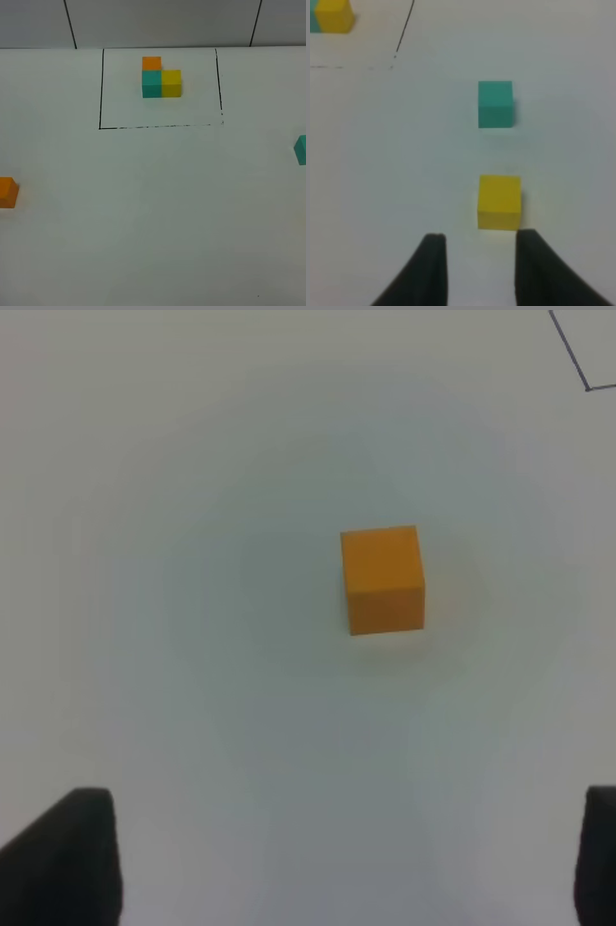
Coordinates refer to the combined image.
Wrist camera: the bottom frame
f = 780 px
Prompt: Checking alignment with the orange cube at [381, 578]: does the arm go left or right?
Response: Right

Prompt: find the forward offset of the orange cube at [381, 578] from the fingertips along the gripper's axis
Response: 25.8 centimetres

